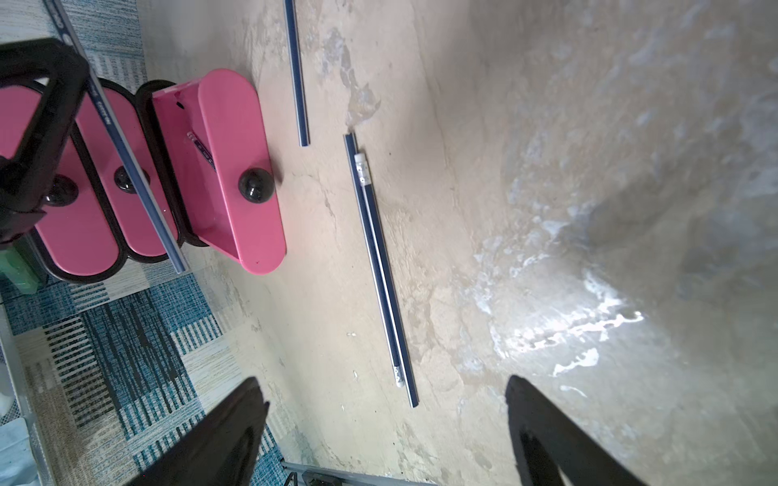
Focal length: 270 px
The gap from the gripper tips to the shiny black ball knob @ <255, 183> is around 21.5 cm.
